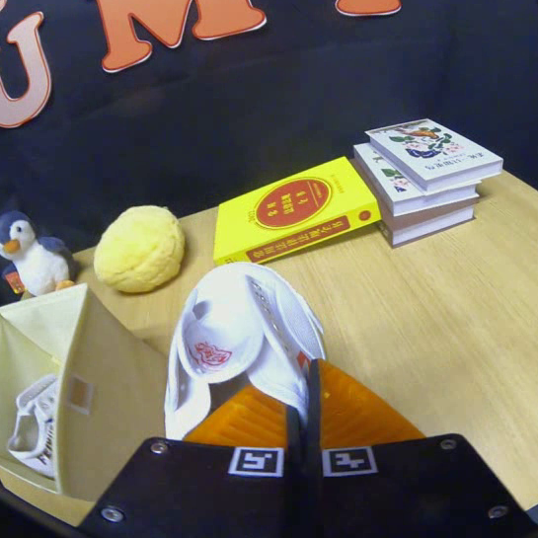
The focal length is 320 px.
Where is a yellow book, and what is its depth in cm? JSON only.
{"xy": [316, 205], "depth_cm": 49.9}
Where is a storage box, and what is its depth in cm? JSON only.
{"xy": [52, 334], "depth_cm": 29.8}
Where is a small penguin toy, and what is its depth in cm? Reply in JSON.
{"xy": [39, 269], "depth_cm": 48.4}
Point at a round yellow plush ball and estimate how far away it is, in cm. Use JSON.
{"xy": [140, 248], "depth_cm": 45.2}
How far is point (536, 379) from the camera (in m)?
0.233
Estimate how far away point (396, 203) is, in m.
0.460
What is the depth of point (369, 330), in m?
0.357
